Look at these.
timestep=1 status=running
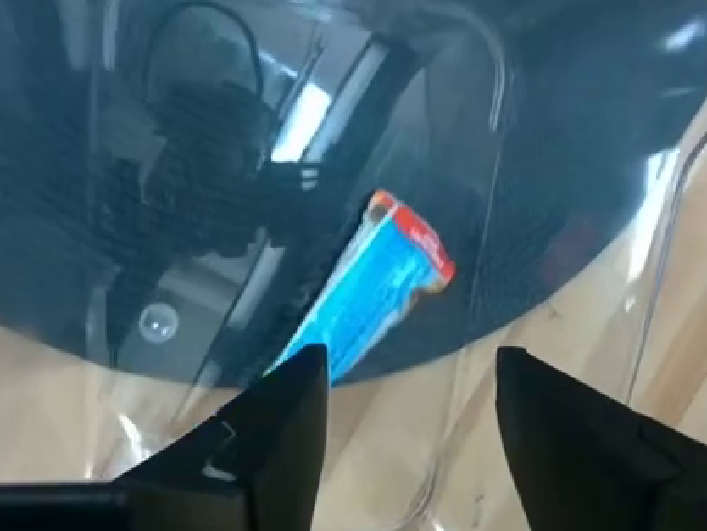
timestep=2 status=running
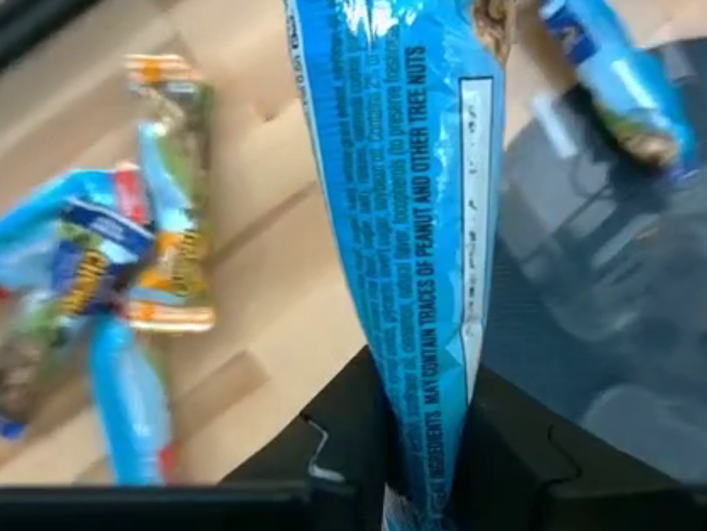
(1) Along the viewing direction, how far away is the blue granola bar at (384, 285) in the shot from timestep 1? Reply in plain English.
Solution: The camera sees the blue granola bar at (384, 285) in the shot from timestep 1 at a depth of 18.8 centimeters.
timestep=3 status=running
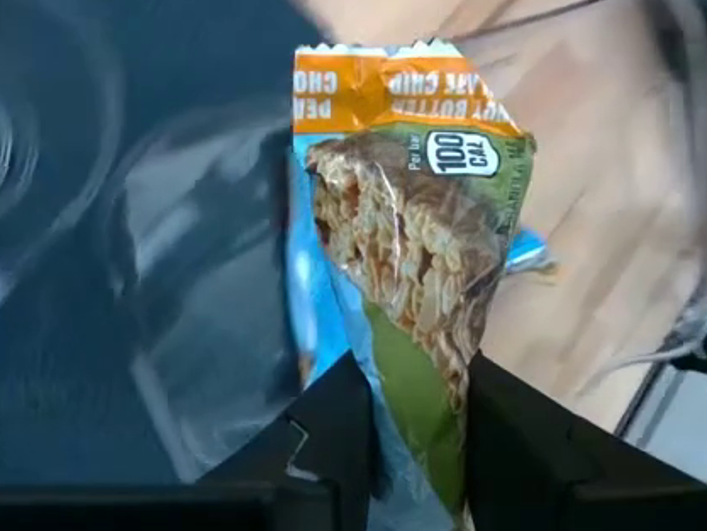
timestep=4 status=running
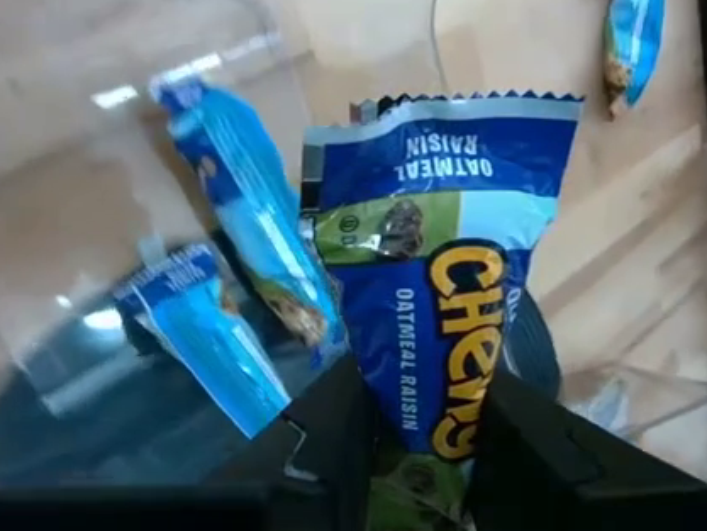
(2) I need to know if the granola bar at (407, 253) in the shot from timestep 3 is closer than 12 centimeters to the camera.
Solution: yes
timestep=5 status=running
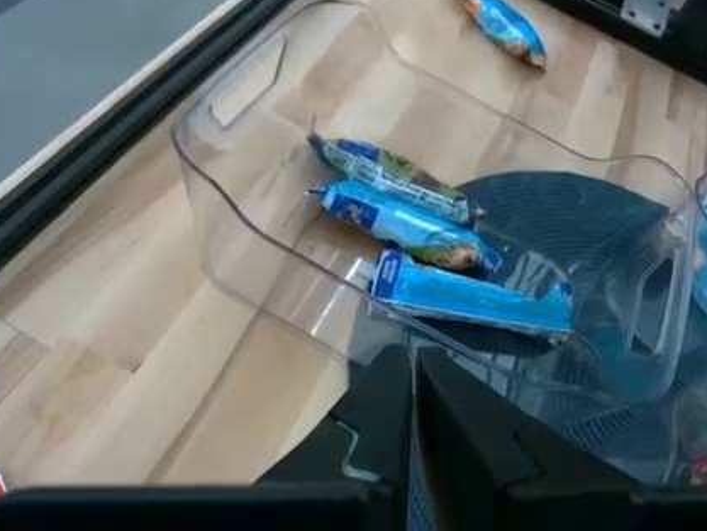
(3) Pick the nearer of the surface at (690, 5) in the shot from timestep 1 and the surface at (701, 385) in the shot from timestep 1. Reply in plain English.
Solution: Of the surface at (701, 385) in the shot from timestep 1 and the surface at (690, 5) in the shot from timestep 1, the one nearer the lens is the surface at (690, 5) in the shot from timestep 1.
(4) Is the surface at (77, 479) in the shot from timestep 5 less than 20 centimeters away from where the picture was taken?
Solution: no
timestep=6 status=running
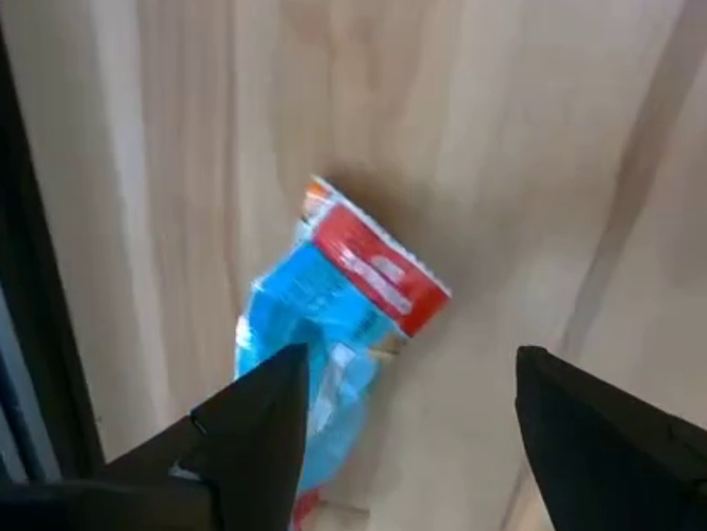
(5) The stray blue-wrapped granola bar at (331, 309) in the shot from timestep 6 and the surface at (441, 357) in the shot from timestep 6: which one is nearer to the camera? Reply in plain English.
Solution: Weighing the stray blue-wrapped granola bar at (331, 309) in the shot from timestep 6 against the surface at (441, 357) in the shot from timestep 6 for camera distance, the nearer is the stray blue-wrapped granola bar at (331, 309) in the shot from timestep 6.
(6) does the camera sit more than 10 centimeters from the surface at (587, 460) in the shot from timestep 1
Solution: no
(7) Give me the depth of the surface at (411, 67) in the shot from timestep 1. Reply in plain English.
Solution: The distance from the camera to the surface at (411, 67) in the shot from timestep 1 is 20.3 centimeters.
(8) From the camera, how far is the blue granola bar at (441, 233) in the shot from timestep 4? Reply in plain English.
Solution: The camera sees the blue granola bar at (441, 233) in the shot from timestep 4 at a depth of 7.3 centimeters.
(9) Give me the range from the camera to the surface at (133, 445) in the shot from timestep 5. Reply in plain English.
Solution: The surface at (133, 445) in the shot from timestep 5 appears at a camera distance of 27.2 centimeters.
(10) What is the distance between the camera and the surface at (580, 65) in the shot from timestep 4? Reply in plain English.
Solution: Seen from the camera, the surface at (580, 65) in the shot from timestep 4 lies at a depth of 34.5 centimeters.
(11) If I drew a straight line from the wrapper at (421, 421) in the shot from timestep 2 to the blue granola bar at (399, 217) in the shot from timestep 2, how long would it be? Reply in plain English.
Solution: Going straight from the wrapper at (421, 421) in the shot from timestep 2 to the blue granola bar at (399, 217) in the shot from timestep 2 covers 3.0 centimeters.
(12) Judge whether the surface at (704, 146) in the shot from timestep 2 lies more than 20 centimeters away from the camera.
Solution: yes
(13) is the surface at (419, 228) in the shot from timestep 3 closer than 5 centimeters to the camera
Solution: no
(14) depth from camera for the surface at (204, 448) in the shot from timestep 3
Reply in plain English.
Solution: The surface at (204, 448) in the shot from timestep 3 is at a depth of 24.1 centimeters.
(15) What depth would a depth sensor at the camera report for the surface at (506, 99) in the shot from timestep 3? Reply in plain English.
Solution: The surface at (506, 99) in the shot from timestep 3 lies at roughly 31.8 centimeters from the camera.
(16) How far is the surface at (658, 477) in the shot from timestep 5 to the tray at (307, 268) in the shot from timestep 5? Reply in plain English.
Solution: The direct distance between the surface at (658, 477) in the shot from timestep 5 and the tray at (307, 268) in the shot from timestep 5 works out to 24.7 centimeters.
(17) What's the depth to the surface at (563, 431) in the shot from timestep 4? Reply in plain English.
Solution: The depth of the surface at (563, 431) in the shot from timestep 4 is 6.9 centimeters.
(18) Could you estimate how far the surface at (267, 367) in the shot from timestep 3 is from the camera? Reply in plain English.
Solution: The surface at (267, 367) in the shot from timestep 3 sits 25.4 centimeters from the camera.
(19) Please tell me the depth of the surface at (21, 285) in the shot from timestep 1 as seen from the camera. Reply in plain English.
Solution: The camera depth at the surface at (21, 285) in the shot from timestep 1 is 18.4 centimeters.
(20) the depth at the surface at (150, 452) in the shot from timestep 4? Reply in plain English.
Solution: In camera coordinates, the surface at (150, 452) in the shot from timestep 4 has a depth of 23.3 centimeters.
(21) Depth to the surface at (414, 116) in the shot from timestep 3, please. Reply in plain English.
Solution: The surface at (414, 116) in the shot from timestep 3 has a depth from the camera of 8.5 centimeters.
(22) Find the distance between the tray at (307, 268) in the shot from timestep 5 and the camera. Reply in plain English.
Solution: The tray at (307, 268) in the shot from timestep 5 appears at a camera distance of 35.0 centimeters.
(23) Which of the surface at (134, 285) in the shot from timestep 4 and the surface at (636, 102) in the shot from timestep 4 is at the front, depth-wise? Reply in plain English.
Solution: Of the surface at (134, 285) in the shot from timestep 4 and the surface at (636, 102) in the shot from timestep 4, the shallower in depth is the surface at (134, 285) in the shot from timestep 4.
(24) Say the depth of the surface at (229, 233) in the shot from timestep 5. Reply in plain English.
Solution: Along the camera's viewing axis, the surface at (229, 233) in the shot from timestep 5 is 35.0 centimeters out.
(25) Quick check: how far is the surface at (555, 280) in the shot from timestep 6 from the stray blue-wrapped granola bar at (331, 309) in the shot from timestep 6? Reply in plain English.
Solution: The distance separating the surface at (555, 280) in the shot from timestep 6 and the stray blue-wrapped granola bar at (331, 309) in the shot from timestep 6 is roughly 5.2 centimeters.
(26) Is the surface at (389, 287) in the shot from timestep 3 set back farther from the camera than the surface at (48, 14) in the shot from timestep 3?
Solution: no
